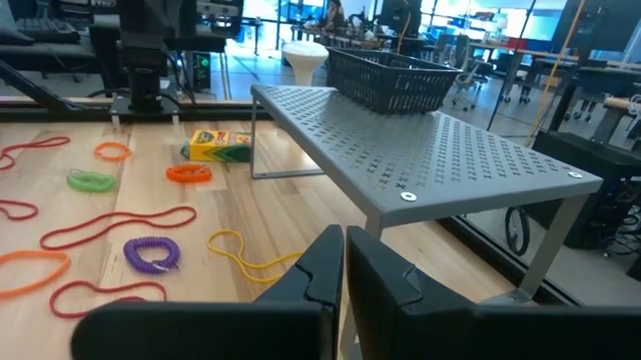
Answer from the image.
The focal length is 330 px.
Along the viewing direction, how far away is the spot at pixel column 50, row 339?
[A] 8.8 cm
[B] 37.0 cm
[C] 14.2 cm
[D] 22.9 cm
D
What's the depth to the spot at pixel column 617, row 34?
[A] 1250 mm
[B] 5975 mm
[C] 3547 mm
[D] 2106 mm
D
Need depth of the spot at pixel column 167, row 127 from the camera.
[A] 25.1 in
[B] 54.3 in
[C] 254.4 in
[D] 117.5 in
A
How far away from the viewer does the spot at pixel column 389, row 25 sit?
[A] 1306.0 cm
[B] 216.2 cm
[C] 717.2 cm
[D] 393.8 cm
D
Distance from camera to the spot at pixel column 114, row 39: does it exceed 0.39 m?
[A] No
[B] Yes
B
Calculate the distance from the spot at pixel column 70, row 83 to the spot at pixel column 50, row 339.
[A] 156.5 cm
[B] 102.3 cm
B
